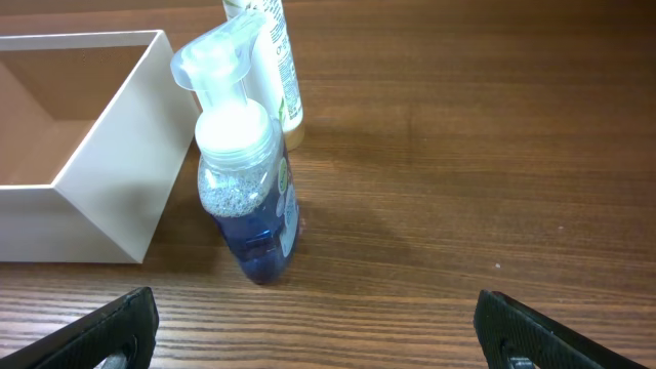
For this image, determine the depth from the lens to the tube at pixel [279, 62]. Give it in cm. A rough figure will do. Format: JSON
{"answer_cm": 26}
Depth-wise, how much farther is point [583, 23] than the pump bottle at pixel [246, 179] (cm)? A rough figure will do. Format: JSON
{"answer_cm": 29}
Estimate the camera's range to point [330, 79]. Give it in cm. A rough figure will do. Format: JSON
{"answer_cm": 42}
